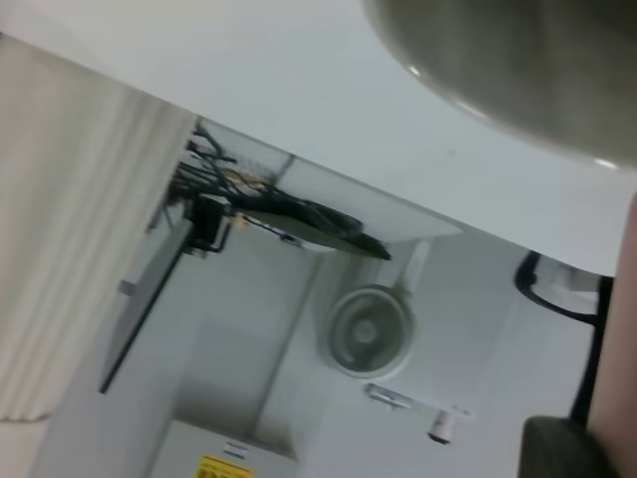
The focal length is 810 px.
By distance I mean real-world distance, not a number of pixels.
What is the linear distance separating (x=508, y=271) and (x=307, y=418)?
103.1cm

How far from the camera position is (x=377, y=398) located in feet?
10.783

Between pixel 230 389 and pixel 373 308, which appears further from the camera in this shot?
pixel 230 389

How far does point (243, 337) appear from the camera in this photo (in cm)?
336.8

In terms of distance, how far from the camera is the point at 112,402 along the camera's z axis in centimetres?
331.6

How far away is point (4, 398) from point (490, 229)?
0.483 metres

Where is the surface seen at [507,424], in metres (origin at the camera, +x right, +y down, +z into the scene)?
(0.774, 0.761, 3.330)

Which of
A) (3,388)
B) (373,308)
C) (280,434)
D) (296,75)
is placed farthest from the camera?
(280,434)

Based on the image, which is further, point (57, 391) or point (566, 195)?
point (57, 391)

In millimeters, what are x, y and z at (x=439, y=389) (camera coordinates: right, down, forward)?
(465, 578, 3098)

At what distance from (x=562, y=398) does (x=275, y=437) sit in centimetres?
118.5

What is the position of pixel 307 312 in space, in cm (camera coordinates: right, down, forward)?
(-4.7, 30.5, 332.8)

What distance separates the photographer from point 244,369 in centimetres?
338.6

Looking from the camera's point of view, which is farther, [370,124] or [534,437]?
[370,124]

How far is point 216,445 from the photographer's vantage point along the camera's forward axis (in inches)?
132.30

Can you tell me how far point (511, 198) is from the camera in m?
0.577

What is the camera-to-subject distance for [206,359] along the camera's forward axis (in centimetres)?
336.0

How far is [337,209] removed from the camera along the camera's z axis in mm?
1576

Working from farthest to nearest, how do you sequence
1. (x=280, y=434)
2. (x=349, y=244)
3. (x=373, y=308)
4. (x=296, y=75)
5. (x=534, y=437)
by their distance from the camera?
(x=280, y=434), (x=373, y=308), (x=349, y=244), (x=296, y=75), (x=534, y=437)

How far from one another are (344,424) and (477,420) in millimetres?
544

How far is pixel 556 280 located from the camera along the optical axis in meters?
2.686

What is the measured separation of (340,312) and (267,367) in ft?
1.822

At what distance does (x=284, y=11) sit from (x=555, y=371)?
10.322 feet
